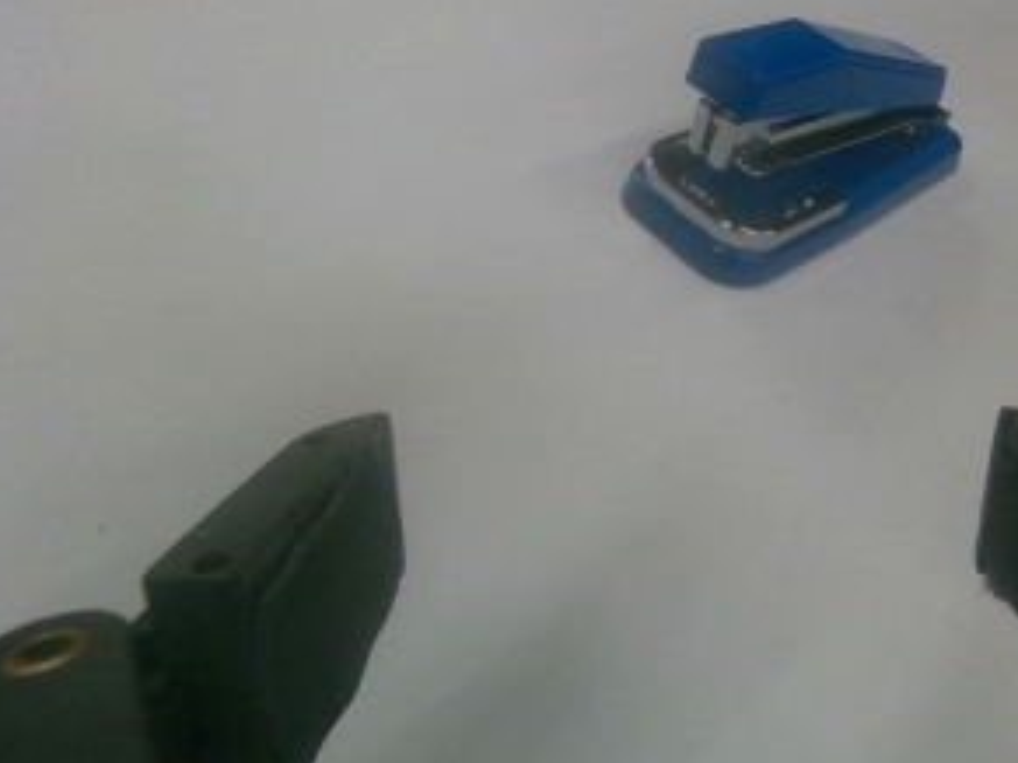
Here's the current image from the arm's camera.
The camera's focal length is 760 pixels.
- Can you estimate how long the stapler @ (x=820, y=138) is? Round it. Don't use digits.
- ten centimetres
